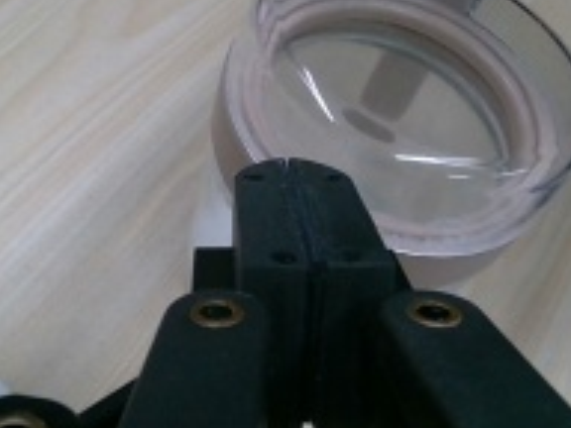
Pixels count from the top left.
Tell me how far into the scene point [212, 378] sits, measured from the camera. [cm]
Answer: About 6.3 centimetres
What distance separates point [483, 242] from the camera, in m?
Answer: About 0.142 metres
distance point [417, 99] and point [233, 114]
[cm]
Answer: About 5.1 centimetres
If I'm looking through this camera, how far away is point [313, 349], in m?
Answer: About 0.085 metres
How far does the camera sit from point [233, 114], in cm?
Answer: About 14.1 centimetres
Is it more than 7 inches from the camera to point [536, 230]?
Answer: Yes
